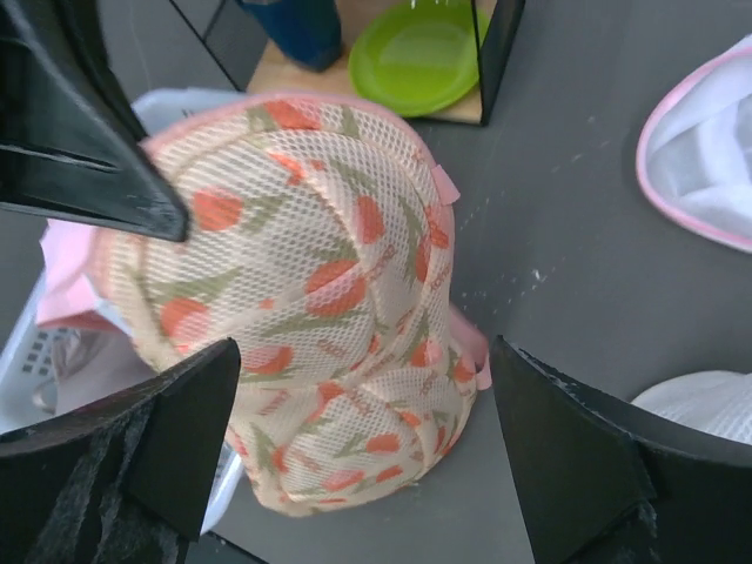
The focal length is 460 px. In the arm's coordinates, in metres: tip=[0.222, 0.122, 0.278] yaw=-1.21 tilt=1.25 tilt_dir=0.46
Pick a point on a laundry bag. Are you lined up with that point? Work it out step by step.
Laundry bag: at (314, 259)
Where the gripper would land, going straight down: (436, 404)
Error right in the picture ≈ -0.033 m
Error up in the picture ≈ 0.050 m
Picture right, in the arm's axes = (cos(yaw), sin(yaw)) = (cos(-1.21), sin(-1.21)) = (0.353, -0.936)
Picture up, in the arm's axes = (-sin(yaw), cos(yaw)) = (0.936, 0.353)
Move = error right × picture right + error up × picture up = -0.033 × (0.353, -0.936) + 0.050 × (0.936, 0.353) = (0.035, 0.049) m
Goal = tip + move = (0.222, 0.122) + (0.035, 0.049) = (0.257, 0.171) m
Distance to move = √(0.035² + 0.049²) = 0.060 m
Lined up (within 0.02 m)? 0.060 ≥ 0.02, so no
